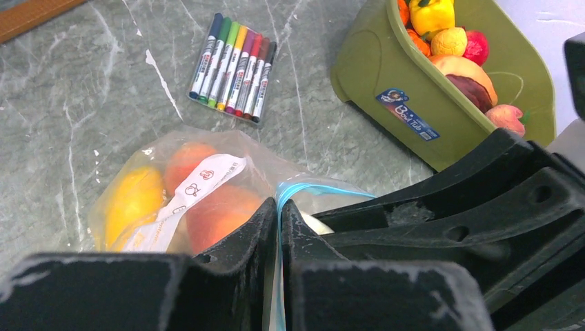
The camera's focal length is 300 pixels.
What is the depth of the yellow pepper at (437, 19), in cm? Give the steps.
Actual size ~ 7.2 cm
Endpoints: (410, 19), (454, 19)
Size in the image = 454 - 410 = 44 px
Distance = focal length * actual size / size in the image = 300 * 7.2 / 44 = 49.1 cm
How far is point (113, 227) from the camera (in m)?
0.269
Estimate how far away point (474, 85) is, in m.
0.515
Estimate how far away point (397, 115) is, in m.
0.468
